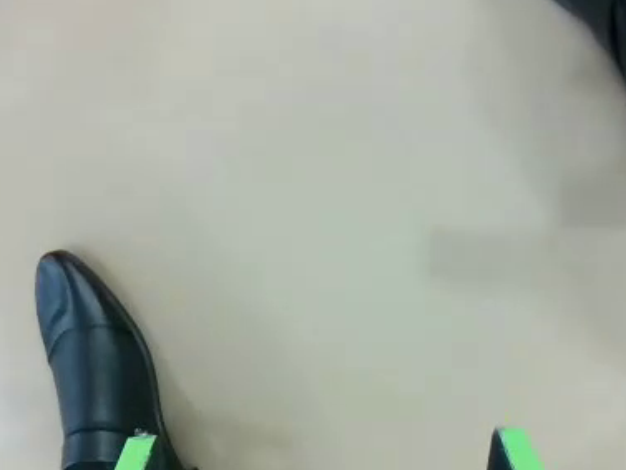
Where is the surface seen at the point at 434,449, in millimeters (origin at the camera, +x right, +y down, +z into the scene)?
(82, 144, 385)

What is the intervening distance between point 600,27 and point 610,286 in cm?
15.9

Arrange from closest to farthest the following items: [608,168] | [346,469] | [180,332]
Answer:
[608,168], [346,469], [180,332]

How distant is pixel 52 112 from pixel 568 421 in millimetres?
448

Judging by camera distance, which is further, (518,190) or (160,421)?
(160,421)

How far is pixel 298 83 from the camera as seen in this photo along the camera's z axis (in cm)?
39.2

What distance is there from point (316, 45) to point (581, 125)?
178 mm

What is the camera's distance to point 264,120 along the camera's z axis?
400 millimetres

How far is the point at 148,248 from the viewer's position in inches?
17.08

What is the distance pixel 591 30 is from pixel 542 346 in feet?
0.64

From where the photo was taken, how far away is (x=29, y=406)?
484 mm

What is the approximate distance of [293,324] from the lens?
1.333 ft

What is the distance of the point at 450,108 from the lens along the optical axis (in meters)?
0.36

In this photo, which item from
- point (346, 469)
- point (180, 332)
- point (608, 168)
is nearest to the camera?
point (608, 168)

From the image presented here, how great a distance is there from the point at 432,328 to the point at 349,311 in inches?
2.19

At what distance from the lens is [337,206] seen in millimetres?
391

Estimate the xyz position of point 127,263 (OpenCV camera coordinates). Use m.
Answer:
(-0.140, 0.020, 0.440)

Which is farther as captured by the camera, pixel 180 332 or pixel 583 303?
pixel 180 332

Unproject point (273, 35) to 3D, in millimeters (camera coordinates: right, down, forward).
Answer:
(-27, -135, 394)

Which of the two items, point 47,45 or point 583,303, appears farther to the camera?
point 47,45

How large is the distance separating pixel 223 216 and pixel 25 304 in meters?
0.21

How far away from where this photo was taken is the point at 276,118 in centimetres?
39.8

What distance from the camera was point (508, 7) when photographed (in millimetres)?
349
